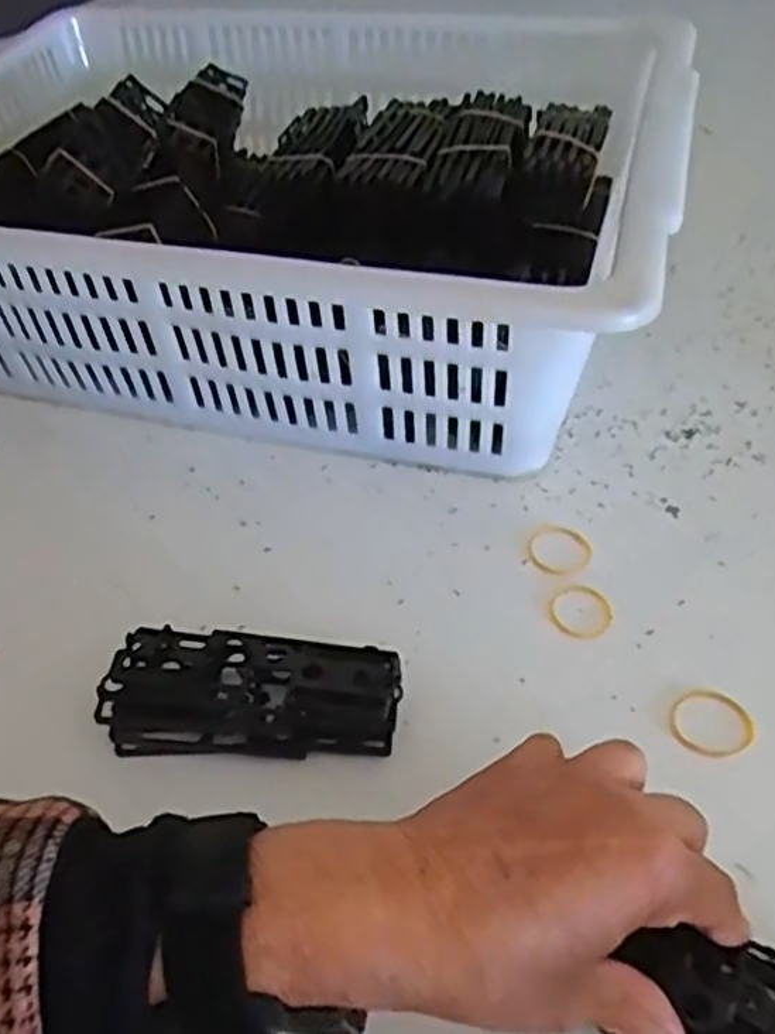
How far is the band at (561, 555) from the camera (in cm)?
45.9
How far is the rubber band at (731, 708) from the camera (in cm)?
38.2
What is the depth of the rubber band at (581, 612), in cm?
43.2
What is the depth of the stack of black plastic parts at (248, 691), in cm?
40.3
